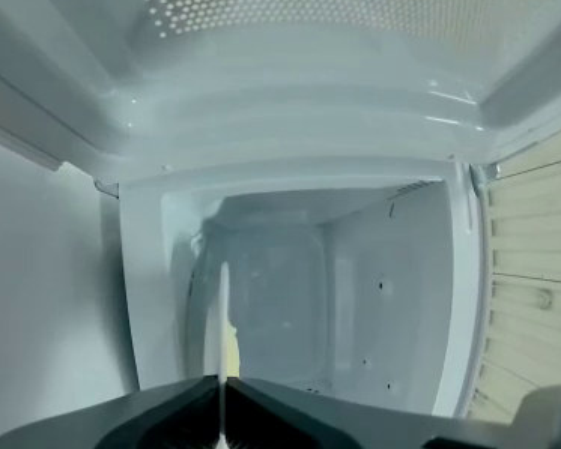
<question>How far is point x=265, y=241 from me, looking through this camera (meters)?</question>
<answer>It's roughly 0.378 meters from the lens.</answer>
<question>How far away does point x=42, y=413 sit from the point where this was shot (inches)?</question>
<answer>1.5 inches.</answer>
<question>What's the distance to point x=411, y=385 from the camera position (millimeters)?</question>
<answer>Around 186 millimeters.</answer>
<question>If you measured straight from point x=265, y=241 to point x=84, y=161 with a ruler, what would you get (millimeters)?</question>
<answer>They're about 311 millimeters apart.</answer>
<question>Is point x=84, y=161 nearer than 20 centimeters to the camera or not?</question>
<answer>yes</answer>
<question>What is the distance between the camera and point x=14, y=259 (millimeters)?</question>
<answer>47 millimeters, roughly.</answer>
